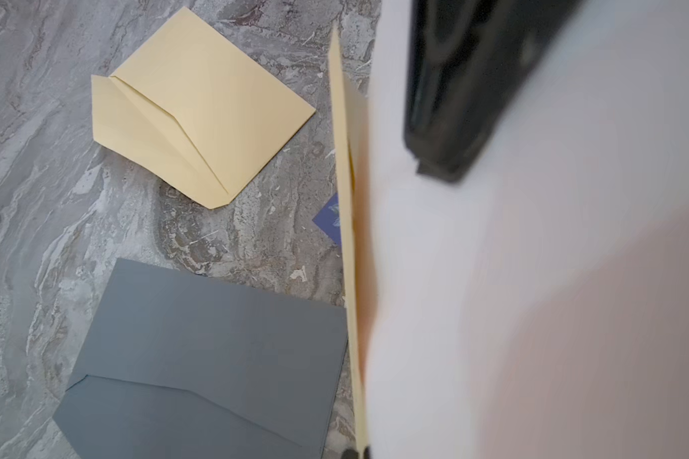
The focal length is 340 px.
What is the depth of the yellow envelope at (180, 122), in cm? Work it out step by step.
Real span ≈ 14.5 cm
Edges: (145, 167), (239, 49)
Apparent span = √((239 - 145)² + (167 - 49)²) = 151 px
Depth = focal length · real span / apparent span = 340 · 14.5 / 151 = 32.6 cm
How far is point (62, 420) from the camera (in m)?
0.265
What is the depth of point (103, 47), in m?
0.372
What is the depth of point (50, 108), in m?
0.361
